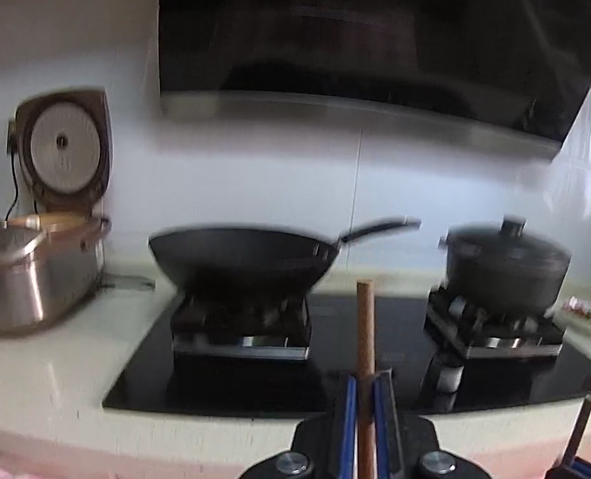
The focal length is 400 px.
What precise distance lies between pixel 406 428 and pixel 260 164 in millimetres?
836

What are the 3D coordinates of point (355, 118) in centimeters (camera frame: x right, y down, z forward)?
(12.7, -27.7, 86.9)

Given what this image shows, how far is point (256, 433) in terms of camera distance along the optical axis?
398mm

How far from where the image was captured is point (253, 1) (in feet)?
2.035

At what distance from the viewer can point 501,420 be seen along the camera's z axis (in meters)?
0.412

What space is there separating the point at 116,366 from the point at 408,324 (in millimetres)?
513

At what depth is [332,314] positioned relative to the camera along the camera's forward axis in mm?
736

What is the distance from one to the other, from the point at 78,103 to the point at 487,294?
873 mm

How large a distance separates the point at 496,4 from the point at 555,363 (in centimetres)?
67.5

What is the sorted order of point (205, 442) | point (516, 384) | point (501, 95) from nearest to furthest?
point (205, 442) < point (516, 384) < point (501, 95)

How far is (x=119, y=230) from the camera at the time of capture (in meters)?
0.905

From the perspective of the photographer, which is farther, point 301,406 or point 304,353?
point 304,353

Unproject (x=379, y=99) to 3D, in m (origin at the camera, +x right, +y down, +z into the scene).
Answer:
(0.158, -0.282, 0.747)

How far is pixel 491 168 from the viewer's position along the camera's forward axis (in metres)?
0.898

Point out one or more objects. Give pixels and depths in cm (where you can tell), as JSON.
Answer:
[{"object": "white counter", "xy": [13, 373]}, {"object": "brown chopstick", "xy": [365, 354]}, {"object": "rice cooker", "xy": [26, 277], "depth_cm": 54.9}, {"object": "lidded pot", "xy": [506, 265], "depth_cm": 55.3}, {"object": "wok", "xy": [245, 258]}]

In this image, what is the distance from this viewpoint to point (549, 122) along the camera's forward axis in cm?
73.7

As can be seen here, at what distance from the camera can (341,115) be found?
867 millimetres
